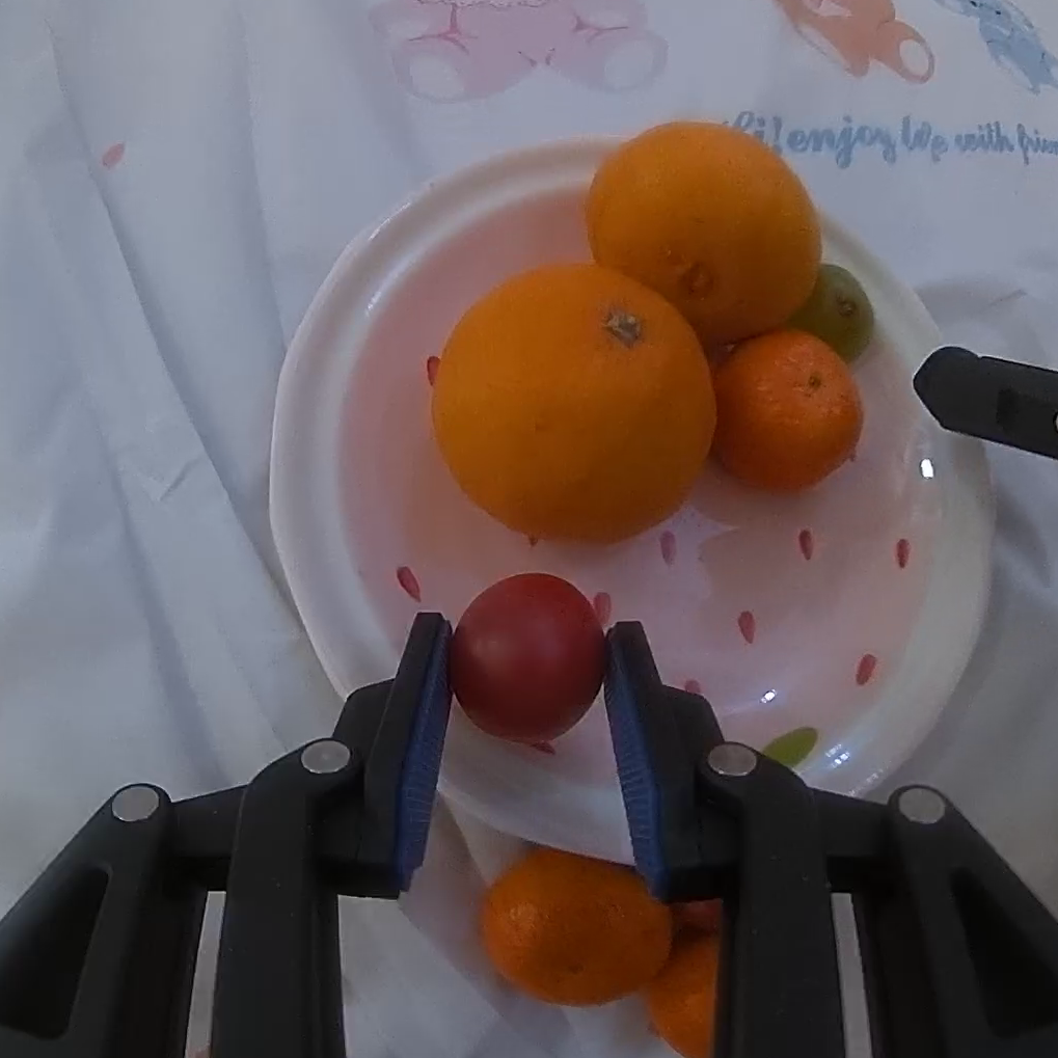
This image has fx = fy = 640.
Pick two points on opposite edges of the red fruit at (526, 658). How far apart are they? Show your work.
Real size ~ 3.1 cm
Endpoints: (523, 741), (531, 573)
Apparent size = sqrt((531 - 523)**2 + (741 - 573)**2) = 168 px
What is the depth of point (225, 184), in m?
0.164
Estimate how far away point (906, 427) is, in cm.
17.3
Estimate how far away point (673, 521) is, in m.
0.168
